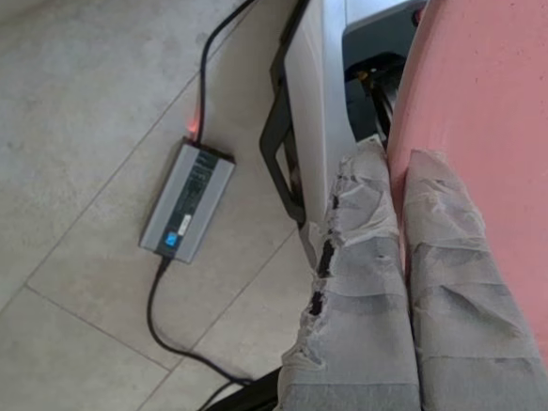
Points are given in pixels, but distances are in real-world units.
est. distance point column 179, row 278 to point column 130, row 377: 236 mm
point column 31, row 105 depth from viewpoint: 1074 mm
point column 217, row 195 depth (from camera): 1113 mm
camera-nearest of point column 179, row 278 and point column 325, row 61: point column 325, row 61
